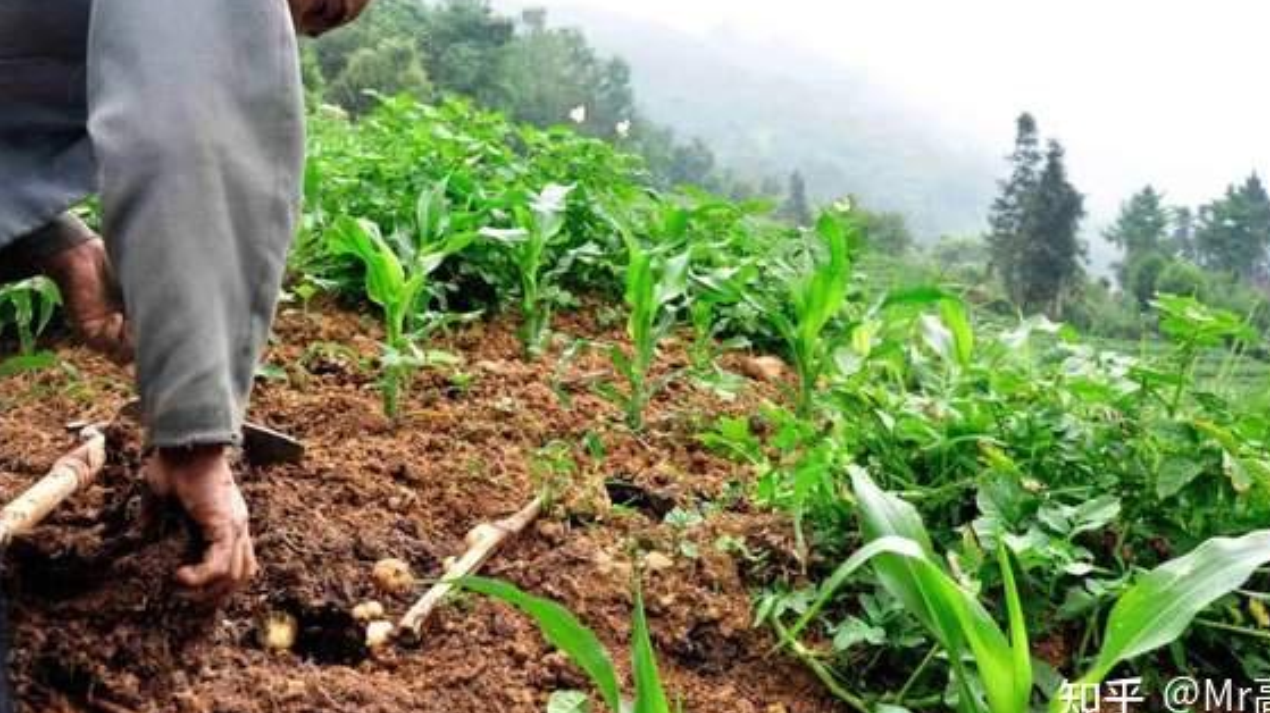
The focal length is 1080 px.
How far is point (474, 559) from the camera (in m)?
1.316
